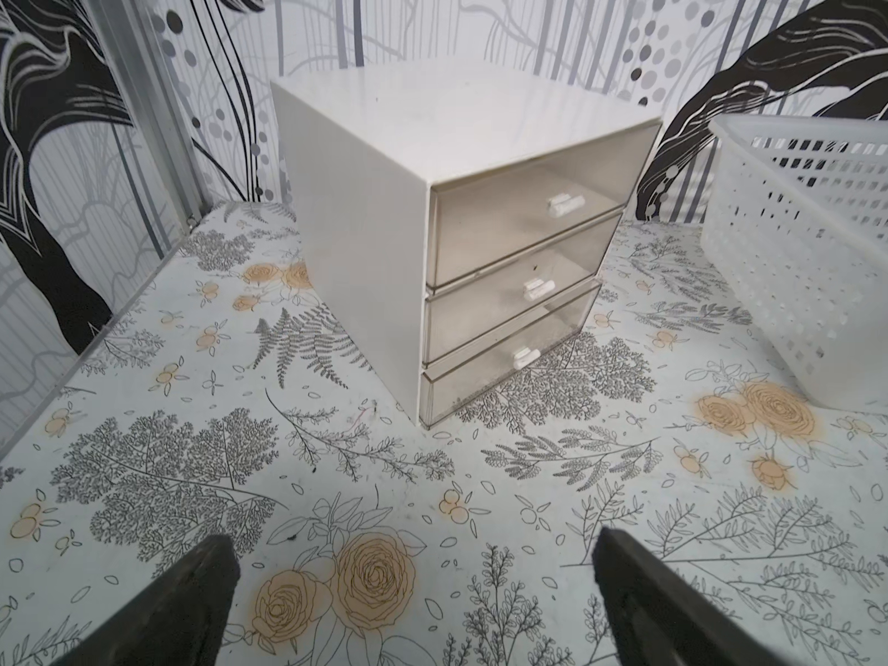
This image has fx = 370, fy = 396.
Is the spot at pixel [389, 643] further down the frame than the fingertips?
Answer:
Yes.
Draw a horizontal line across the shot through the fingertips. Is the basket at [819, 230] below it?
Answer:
No.
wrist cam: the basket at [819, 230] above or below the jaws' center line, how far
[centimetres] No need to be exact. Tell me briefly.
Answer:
4 cm up relative to the gripper axis.
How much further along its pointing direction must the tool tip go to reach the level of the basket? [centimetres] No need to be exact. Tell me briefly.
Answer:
17 cm.
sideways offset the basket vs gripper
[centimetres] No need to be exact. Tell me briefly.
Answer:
26 cm right or so.
